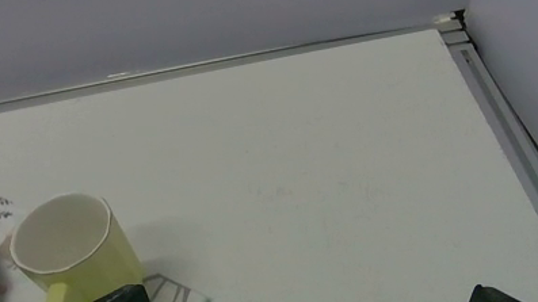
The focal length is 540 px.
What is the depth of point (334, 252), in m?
0.512
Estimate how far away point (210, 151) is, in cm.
61.8
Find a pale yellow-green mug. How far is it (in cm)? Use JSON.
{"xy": [63, 230], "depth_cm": 45.3}
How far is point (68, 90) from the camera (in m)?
0.739
